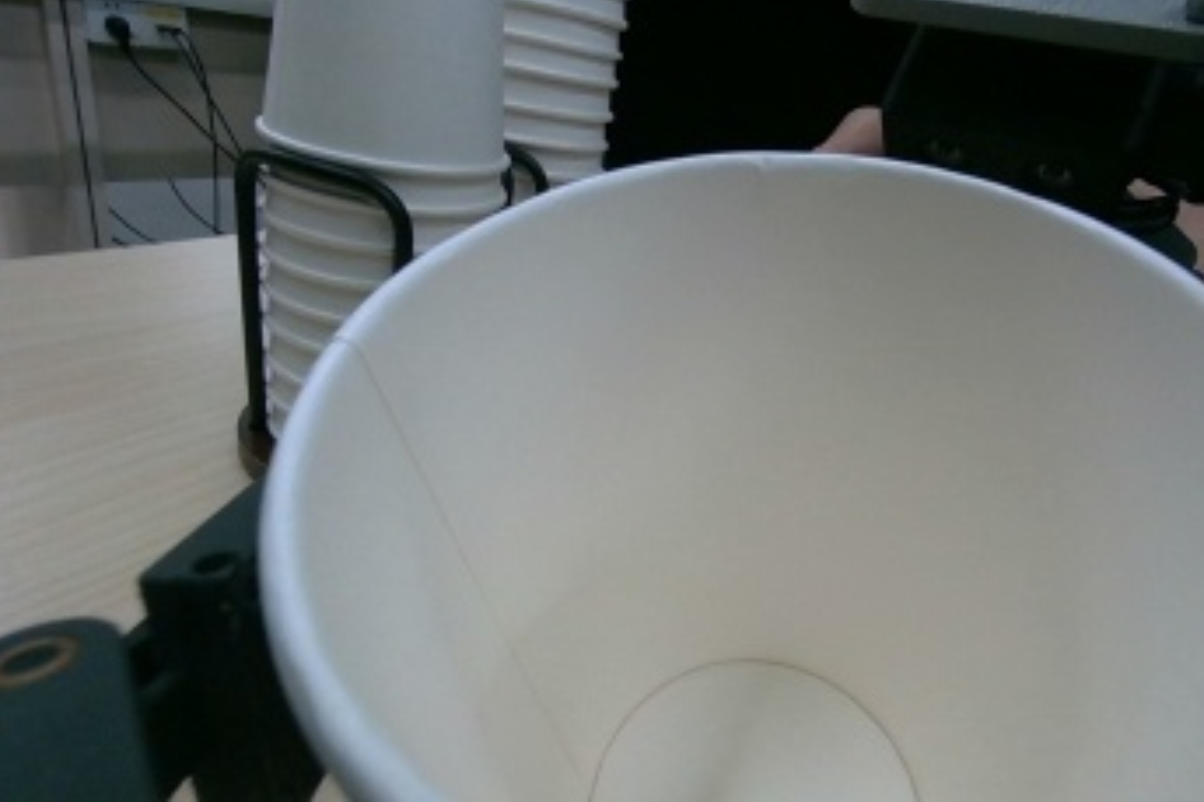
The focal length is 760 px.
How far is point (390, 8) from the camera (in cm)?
23.7
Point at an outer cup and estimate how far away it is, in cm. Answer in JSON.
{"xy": [379, 92], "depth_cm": 24.3}
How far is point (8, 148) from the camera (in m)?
1.320
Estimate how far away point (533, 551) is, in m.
0.102
